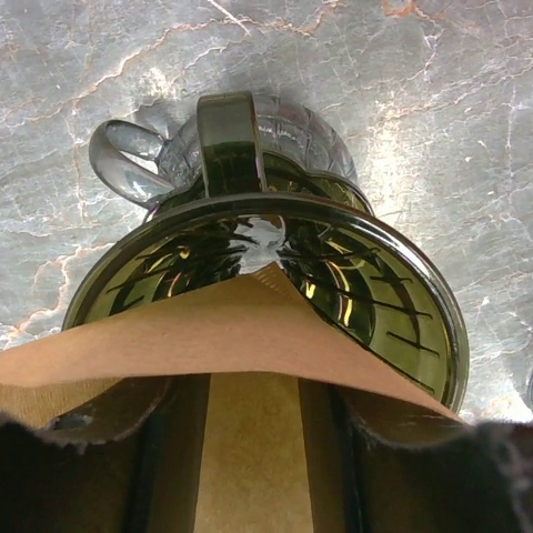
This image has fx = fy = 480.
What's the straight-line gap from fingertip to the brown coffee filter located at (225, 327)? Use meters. Approx. 0.040 m.
